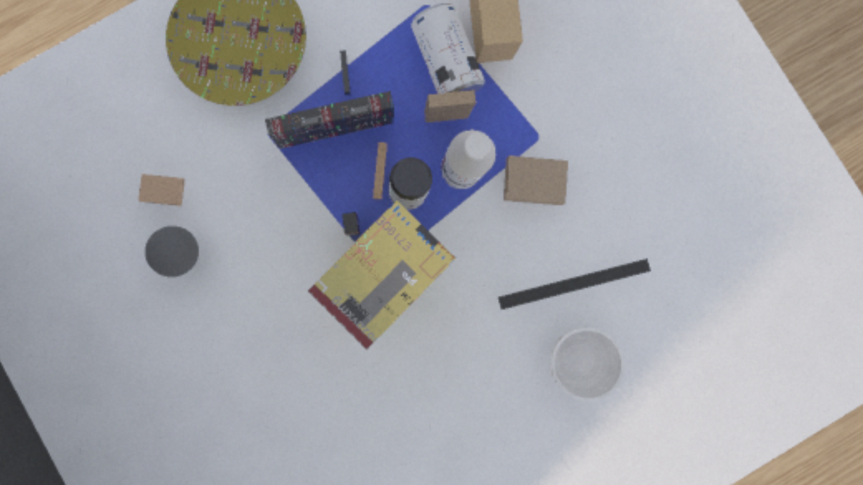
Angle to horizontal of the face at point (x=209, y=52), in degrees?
0°.
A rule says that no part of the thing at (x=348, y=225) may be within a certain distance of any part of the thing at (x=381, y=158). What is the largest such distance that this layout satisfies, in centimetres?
3 centimetres.
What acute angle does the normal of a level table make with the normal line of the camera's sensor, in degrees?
5°.
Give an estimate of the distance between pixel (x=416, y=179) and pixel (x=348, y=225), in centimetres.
13 centimetres.
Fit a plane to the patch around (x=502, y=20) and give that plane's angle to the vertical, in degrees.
90°.
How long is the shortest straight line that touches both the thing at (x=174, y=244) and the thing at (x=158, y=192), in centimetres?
4 centimetres.
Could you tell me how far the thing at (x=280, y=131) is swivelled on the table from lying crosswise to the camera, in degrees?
13°.
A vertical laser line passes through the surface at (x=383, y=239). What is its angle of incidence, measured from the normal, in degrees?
0°.
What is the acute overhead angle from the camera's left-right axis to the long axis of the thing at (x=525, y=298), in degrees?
15°.
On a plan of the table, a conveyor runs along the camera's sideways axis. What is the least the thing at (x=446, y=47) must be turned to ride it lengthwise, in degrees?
69°.
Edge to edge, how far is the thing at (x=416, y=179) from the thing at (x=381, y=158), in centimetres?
1 centimetre.
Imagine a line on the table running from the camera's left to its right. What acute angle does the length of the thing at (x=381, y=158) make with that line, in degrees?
85°.
